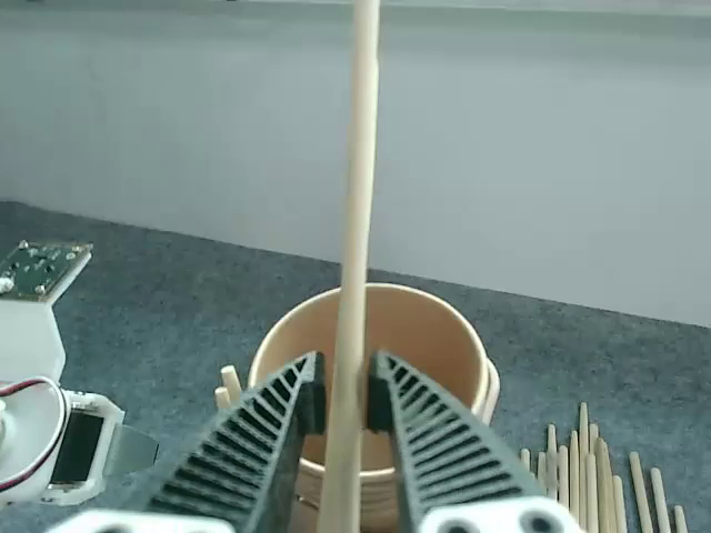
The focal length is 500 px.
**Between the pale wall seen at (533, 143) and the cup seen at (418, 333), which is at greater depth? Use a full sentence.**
Between the pale wall seen at (533, 143) and the cup seen at (418, 333), the greater distance from the camera belongs to the pale wall.

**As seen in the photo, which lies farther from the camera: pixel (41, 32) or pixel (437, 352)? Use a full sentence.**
Checking pixel (41, 32) against pixel (437, 352), the farther from the camera turns out to be pixel (41, 32).

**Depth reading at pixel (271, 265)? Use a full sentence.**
The camera sees pixel (271, 265) at a depth of 50.1 cm.

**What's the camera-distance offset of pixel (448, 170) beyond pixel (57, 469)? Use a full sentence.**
The additional distance from the camera to pixel (448, 170), beyond pixel (57, 469), is 23.5 cm.

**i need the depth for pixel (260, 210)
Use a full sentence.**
Seen from the camera, pixel (260, 210) lies at a depth of 52.7 cm.

